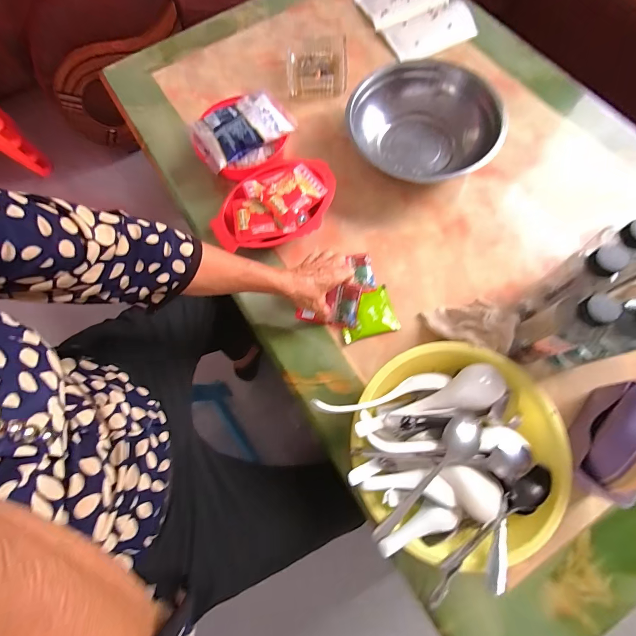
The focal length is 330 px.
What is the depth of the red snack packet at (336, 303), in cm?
52.0
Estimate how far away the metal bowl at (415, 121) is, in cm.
60.6
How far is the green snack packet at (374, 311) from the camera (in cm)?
52.2
